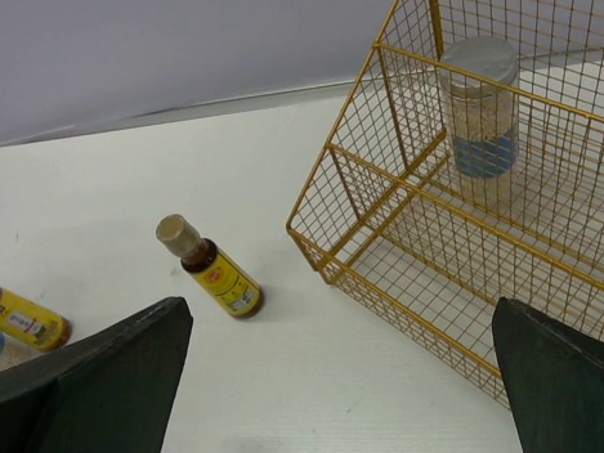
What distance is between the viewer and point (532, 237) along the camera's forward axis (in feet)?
1.56

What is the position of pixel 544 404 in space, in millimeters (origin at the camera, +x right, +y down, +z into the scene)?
(53, 39, 106)

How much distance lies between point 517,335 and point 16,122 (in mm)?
969

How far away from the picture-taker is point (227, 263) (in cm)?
48.2

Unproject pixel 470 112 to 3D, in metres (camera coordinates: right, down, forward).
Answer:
(0.129, -0.087, 0.381)

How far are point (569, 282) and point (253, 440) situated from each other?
12.59 inches

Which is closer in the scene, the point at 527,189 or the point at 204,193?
the point at 527,189

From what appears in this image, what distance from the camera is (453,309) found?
1.519 feet

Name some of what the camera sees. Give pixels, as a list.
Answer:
- gold wire rack (357, 187)

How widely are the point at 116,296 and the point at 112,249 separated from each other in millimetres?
76

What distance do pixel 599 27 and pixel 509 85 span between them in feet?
1.08

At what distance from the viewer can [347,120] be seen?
63.0 centimetres

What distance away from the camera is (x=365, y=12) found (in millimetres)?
620

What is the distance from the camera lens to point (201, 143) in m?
0.72

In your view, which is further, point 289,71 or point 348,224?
point 289,71

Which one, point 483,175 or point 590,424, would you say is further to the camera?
point 483,175

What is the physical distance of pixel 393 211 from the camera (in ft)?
1.76

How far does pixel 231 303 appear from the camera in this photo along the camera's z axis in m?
0.51
